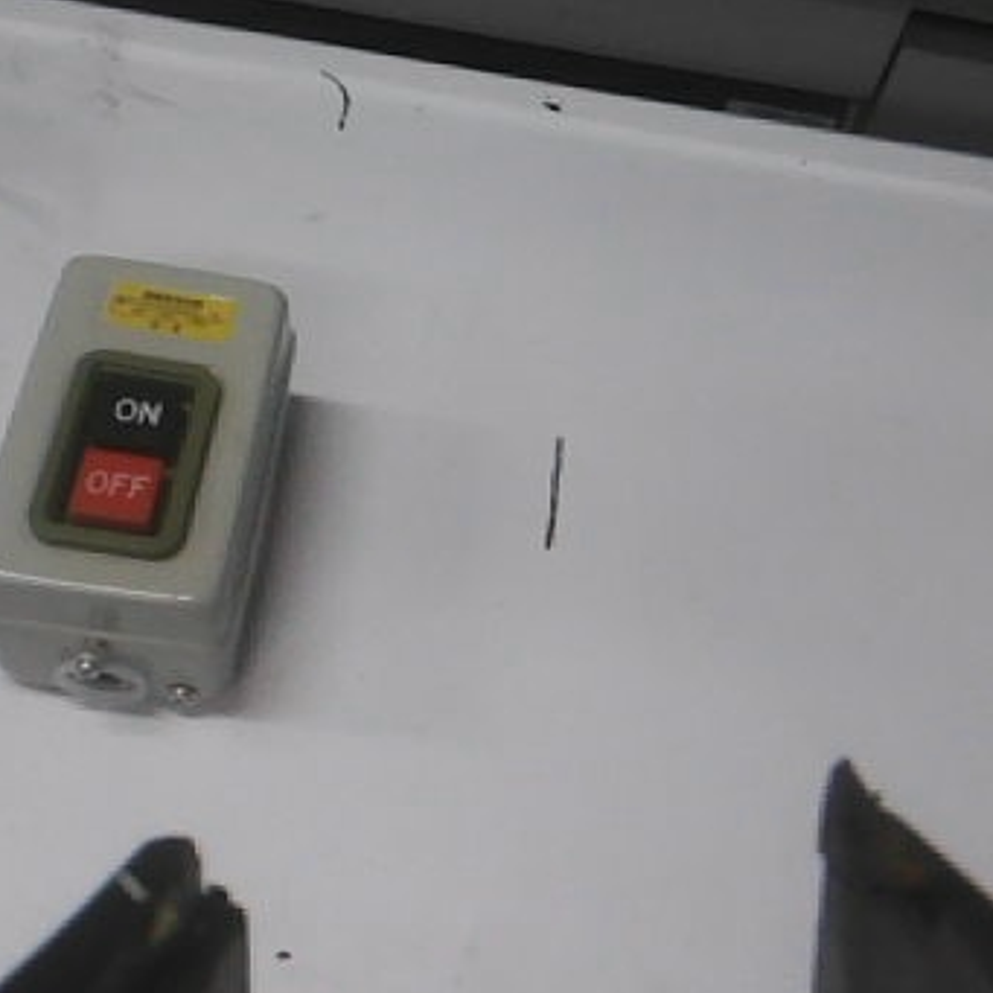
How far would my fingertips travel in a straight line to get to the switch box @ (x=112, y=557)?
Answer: About 0.211m.
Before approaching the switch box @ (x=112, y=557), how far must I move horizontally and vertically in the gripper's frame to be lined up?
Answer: 0.086m to the left, 0.040m down.
